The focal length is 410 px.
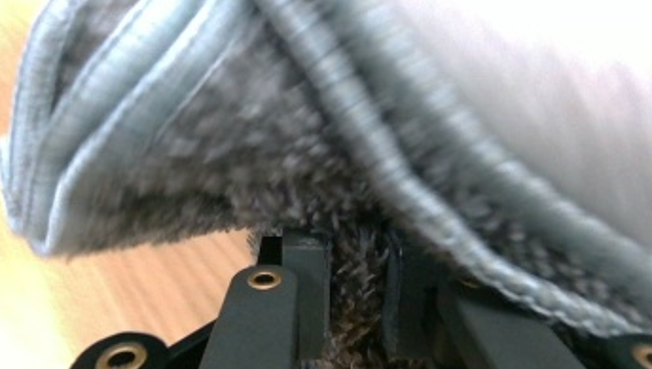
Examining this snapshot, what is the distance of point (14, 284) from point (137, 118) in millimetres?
120

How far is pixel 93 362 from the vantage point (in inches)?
2.14

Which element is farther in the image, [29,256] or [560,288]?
[29,256]

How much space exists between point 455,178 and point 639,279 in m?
0.03

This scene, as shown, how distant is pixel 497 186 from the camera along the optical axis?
62mm

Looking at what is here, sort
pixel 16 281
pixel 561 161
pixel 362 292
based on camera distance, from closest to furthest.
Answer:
pixel 561 161 < pixel 362 292 < pixel 16 281

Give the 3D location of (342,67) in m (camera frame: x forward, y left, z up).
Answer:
(0.064, -0.002, 0.018)

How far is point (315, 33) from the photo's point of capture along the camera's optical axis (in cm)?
6.3

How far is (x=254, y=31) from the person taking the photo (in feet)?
0.21

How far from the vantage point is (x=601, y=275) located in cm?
6.5

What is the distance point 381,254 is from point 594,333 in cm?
3.6

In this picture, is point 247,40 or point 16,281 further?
point 16,281

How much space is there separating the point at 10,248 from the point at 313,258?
136 mm

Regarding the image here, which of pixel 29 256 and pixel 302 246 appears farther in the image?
pixel 29 256

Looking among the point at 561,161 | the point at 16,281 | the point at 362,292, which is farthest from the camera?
the point at 16,281

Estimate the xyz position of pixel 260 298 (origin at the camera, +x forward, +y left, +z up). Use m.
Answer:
(0.066, 0.011, -0.018)

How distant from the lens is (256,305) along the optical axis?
6.4cm

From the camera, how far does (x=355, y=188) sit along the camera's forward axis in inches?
2.97

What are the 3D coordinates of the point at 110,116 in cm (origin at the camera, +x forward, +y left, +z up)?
(6.5, 3.5, 1.1)

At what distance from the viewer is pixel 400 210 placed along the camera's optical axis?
0.220 ft

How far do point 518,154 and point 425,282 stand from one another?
0.03 metres

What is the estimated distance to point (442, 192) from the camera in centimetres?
6.6

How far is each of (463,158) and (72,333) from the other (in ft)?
0.46
